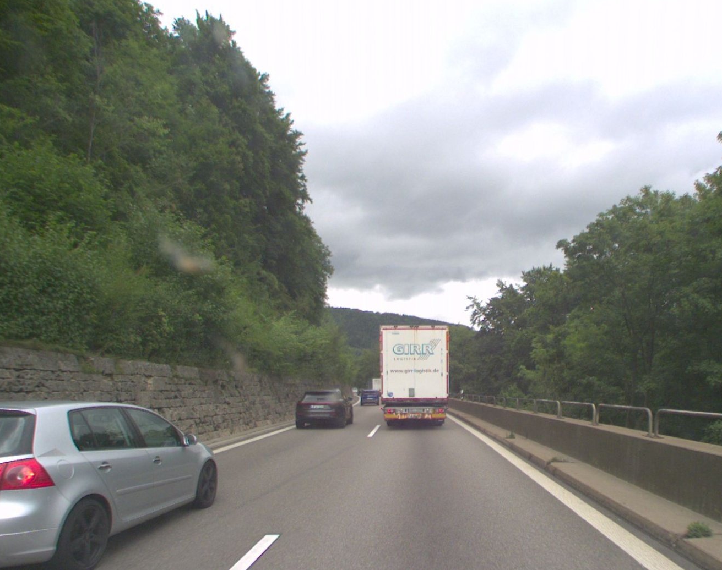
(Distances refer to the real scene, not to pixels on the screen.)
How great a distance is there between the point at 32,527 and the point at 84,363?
820 centimetres

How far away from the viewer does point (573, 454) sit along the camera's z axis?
9917 millimetres

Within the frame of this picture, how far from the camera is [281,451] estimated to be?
13510 mm

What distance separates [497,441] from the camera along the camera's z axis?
47.7 feet

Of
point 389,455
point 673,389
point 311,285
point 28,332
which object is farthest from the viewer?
point 311,285

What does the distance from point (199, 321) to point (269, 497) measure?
33.6ft

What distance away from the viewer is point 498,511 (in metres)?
6.12

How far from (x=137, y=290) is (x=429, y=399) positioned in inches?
405

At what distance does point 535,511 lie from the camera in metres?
6.00

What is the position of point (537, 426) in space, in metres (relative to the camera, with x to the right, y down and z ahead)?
(4.63, 3.60, 13.11)

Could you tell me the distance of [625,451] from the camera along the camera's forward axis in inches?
288

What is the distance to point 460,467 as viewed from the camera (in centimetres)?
971

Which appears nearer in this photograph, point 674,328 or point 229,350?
point 674,328

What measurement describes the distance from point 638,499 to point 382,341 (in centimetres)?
1383

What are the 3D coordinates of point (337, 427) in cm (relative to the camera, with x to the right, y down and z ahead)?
(-87, 540, 2022)

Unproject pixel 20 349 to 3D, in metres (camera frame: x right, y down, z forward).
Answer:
(-5.69, 1.15, 9.74)

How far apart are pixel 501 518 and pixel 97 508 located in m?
4.12

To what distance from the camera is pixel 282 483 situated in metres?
8.64

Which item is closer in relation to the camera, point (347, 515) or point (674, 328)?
point (347, 515)

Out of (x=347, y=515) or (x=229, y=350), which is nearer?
(x=347, y=515)

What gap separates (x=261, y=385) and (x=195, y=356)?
6.30 metres

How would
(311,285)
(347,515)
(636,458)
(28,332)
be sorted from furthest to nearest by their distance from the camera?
(311,285) → (28,332) → (636,458) → (347,515)

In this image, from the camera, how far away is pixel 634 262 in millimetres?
17526
